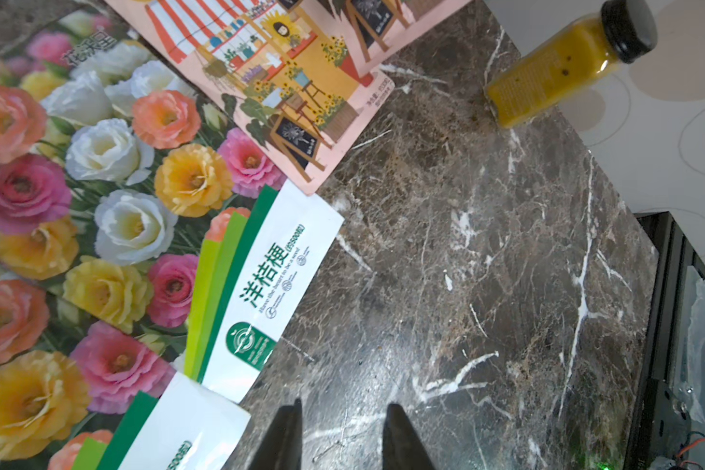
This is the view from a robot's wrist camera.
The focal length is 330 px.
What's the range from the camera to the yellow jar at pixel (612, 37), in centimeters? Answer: 21.4 centimeters
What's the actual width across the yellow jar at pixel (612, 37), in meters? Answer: 0.041 meters
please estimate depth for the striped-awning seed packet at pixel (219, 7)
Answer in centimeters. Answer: 19.8 centimeters
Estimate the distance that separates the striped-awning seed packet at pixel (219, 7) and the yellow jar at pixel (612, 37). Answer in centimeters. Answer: 25.4 centimeters
